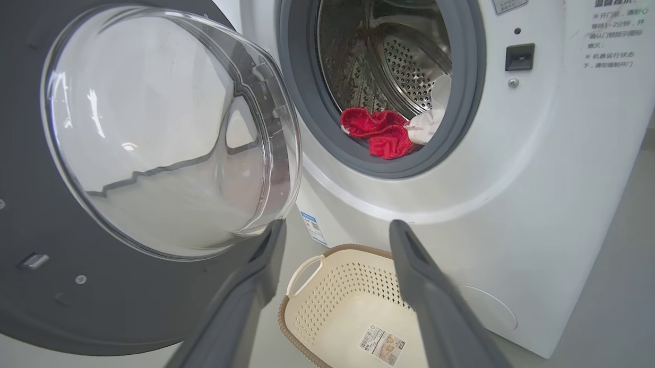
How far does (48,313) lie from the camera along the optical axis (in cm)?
16.8

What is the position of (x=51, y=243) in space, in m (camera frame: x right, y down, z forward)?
(-0.193, 0.042, 0.173)

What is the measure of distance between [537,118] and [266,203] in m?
0.282

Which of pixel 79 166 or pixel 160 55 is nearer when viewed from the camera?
pixel 79 166

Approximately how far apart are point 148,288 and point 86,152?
0.415 feet

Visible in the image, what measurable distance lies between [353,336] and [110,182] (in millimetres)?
465

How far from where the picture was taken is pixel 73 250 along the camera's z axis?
183 mm

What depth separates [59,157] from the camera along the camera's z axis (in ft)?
0.593

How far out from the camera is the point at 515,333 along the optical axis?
369mm

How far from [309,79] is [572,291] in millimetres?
460

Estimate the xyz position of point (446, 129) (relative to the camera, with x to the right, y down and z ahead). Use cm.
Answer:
(13.4, -6.2, 28.9)

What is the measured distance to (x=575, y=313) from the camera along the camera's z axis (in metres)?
0.288

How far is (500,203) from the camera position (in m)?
0.277

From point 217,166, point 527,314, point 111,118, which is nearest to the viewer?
point 111,118

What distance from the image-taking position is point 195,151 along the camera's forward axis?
0.238 m

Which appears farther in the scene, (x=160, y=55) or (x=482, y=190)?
(x=482, y=190)

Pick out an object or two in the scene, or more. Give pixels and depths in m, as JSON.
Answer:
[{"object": "basket", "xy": [319, 291], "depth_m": 0.512}]

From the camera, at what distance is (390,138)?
434 millimetres
